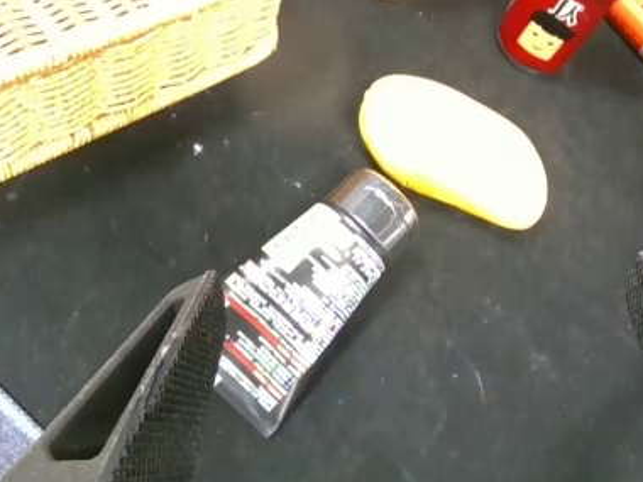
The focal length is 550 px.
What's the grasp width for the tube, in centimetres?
I'd estimate 5.4 cm.
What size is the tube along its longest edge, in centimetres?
About 13.0 cm.
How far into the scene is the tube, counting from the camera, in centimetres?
That's 25.9 cm.
